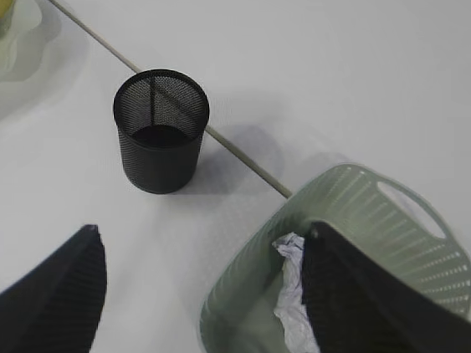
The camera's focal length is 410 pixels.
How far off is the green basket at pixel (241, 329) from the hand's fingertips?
27 centimetres
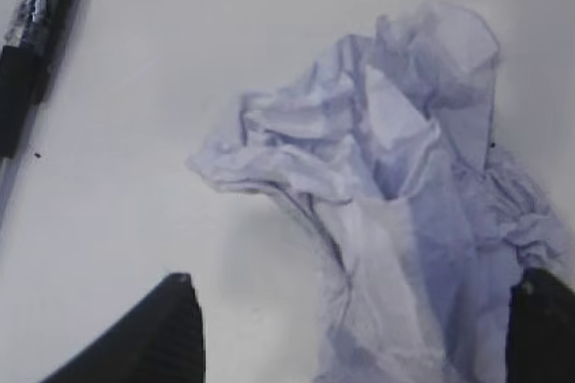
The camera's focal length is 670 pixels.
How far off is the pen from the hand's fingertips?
12 centimetres
